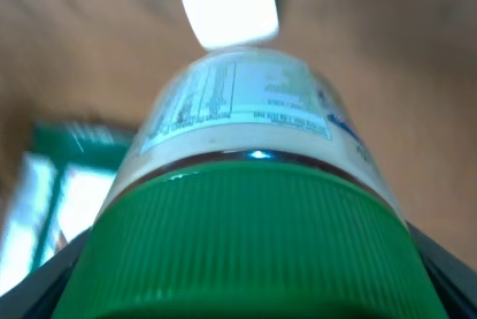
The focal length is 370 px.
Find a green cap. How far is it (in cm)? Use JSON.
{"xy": [254, 240], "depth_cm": 5.4}
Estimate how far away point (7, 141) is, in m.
0.45
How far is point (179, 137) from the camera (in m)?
0.07
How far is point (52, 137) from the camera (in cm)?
44.0
